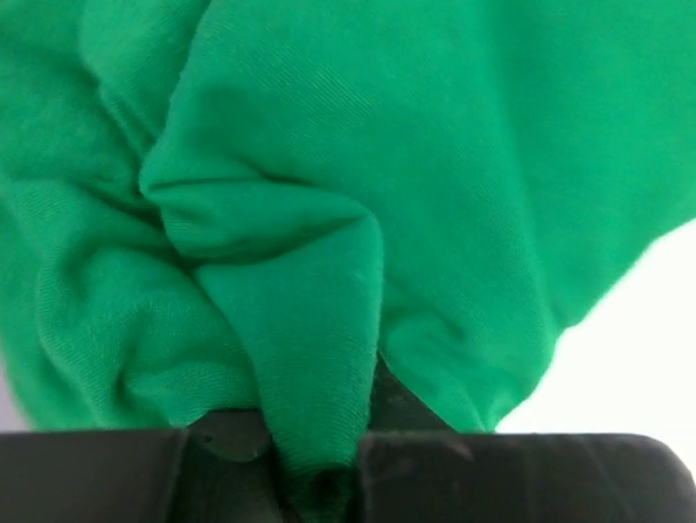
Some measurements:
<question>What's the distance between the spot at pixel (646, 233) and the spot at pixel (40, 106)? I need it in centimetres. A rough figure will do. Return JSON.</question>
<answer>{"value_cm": 18}</answer>
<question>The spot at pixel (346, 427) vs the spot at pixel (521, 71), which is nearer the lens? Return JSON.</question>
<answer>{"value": "spot at pixel (346, 427)"}</answer>
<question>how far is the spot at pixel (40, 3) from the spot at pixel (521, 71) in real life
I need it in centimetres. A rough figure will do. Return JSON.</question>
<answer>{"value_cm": 14}</answer>
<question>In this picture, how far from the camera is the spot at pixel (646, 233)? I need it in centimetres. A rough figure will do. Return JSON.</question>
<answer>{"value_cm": 17}</answer>
